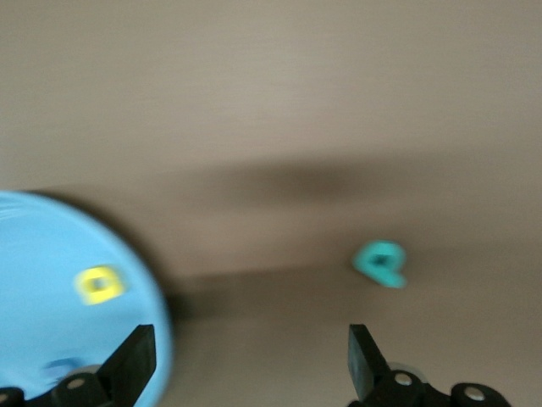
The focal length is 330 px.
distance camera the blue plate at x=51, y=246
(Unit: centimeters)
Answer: 22 cm
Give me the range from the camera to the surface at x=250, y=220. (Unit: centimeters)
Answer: 22 cm
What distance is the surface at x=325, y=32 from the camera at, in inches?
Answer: 8 in
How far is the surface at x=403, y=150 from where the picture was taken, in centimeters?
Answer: 21 cm
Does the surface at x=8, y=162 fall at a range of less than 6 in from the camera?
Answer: No
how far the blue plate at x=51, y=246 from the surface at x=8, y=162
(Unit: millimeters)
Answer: 62 mm
